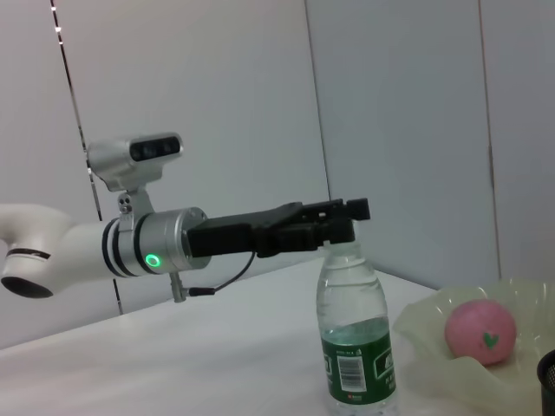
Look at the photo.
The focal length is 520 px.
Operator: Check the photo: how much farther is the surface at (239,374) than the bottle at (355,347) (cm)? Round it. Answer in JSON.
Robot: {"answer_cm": 16}
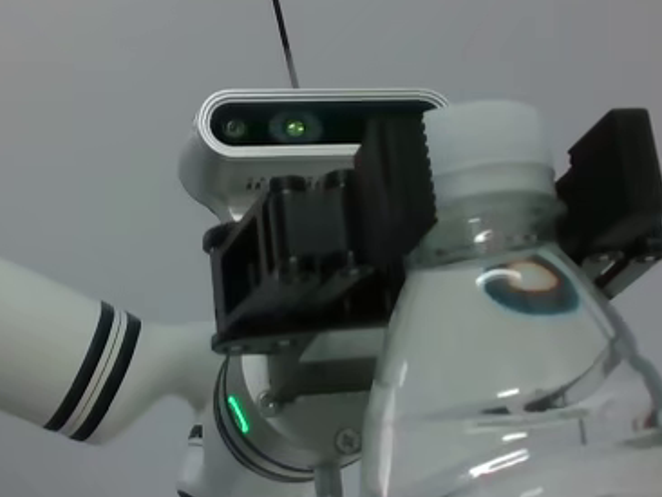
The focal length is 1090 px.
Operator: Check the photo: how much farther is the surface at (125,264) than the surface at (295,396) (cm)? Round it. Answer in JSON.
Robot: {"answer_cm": 37}
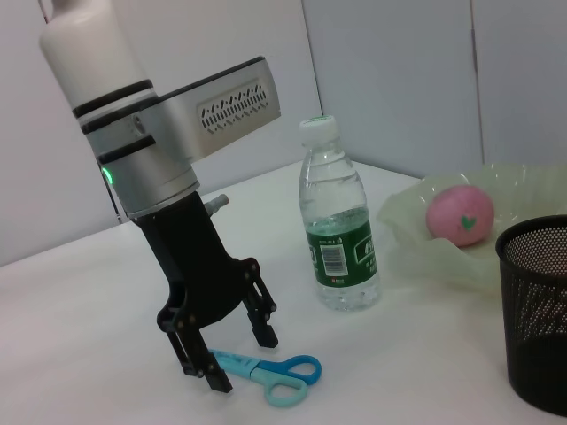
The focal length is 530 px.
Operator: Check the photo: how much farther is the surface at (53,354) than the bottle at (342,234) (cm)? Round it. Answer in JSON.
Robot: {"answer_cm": 7}
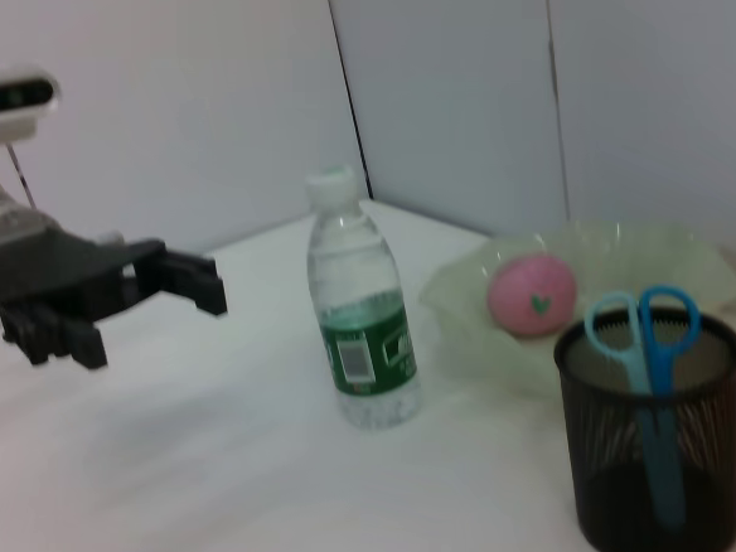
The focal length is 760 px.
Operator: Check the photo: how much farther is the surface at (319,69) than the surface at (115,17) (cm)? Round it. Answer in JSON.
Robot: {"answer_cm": 13}
